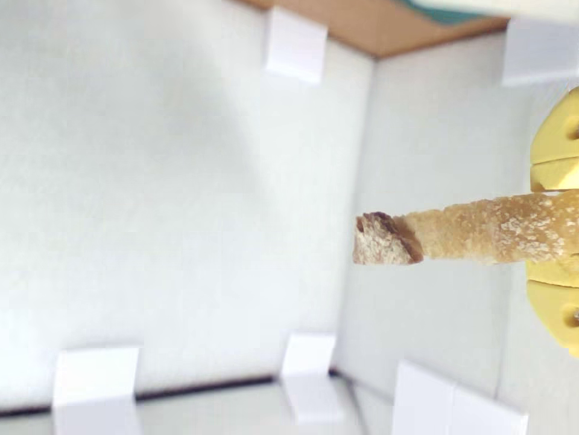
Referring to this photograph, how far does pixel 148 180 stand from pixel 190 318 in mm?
158

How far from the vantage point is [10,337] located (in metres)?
0.388

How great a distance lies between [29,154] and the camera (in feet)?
1.250

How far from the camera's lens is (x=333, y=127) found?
0.561 metres

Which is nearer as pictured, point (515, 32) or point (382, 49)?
point (515, 32)

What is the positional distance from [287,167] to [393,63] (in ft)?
0.651

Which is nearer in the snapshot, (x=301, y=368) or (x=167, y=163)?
(x=167, y=163)

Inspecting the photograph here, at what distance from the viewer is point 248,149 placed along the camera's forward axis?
498 mm

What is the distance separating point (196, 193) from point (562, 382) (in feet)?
1.301

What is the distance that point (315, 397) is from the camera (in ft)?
1.912

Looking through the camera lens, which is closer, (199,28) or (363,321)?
(199,28)

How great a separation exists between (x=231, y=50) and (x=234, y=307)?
0.284m

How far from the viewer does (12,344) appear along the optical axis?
0.389 m

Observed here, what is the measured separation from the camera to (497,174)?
0.453 meters

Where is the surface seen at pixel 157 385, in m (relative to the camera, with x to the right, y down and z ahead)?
(-0.142, 0.181, 0.481)

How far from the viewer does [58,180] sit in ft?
1.298

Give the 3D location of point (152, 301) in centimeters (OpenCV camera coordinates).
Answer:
(-14.1, 8.7, 45.9)

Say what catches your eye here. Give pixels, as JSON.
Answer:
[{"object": "bread", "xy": [506, 228]}]
